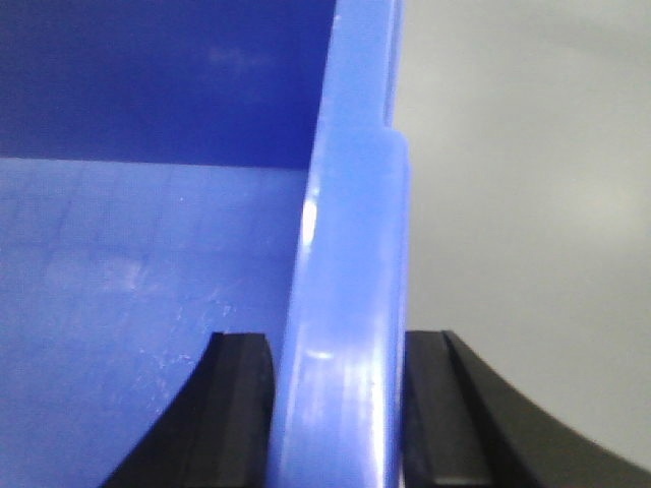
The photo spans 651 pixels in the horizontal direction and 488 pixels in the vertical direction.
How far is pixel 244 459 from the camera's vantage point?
7.7 centimetres

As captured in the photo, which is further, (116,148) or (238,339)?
(116,148)

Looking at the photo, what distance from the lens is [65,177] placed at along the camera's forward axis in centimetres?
31.9

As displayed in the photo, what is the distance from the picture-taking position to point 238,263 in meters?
0.30

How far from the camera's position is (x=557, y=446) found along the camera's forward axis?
0.235 ft

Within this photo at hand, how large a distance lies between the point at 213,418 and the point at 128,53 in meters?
0.20

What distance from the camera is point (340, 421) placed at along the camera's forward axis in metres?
0.09

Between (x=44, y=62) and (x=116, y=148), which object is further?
(x=116, y=148)

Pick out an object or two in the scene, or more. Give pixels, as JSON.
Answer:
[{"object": "floor", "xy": [530, 204]}]

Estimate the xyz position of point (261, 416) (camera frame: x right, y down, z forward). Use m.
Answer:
(-0.011, 0.035, 0.092)

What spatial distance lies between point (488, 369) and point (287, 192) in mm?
229

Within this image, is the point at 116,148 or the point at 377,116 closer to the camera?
the point at 377,116

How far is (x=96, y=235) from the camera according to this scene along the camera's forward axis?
1.004 ft

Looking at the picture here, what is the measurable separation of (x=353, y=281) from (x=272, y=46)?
0.15m

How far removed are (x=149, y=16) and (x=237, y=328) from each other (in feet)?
0.51

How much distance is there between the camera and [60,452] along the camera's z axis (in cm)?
26.9

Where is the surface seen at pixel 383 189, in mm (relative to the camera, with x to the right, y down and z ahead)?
(14, -8, 112)

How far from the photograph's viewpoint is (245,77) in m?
0.24
